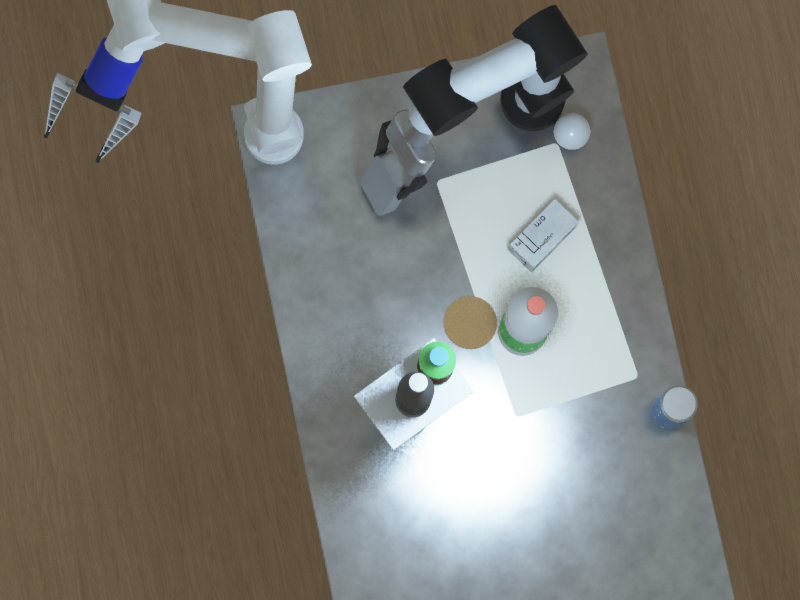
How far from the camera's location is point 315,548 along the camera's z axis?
5.732 meters

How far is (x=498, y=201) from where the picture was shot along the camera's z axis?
4.915 metres

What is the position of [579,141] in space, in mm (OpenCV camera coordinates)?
(326, -288, 4882)

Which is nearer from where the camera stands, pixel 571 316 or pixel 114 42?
pixel 114 42

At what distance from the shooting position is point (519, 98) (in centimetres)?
485.9

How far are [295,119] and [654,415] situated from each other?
83.5 centimetres

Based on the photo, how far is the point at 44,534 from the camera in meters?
5.717

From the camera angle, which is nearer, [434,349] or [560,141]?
[434,349]

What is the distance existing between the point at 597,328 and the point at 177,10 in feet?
3.436

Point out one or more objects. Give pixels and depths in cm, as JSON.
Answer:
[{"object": "box", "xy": [543, 235], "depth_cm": 485.2}, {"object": "bottle", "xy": [527, 321], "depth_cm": 460.9}]

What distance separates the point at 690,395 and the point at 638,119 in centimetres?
128.7

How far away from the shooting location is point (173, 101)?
587.5 centimetres

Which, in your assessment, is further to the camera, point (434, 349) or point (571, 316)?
point (571, 316)

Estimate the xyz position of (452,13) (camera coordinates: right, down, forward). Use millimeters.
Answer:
(116, -631, 5927)

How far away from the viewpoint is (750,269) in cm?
585.8

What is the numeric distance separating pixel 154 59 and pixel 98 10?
16.5 cm

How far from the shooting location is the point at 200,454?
18.882 feet

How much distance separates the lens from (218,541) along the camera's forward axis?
572.7 centimetres
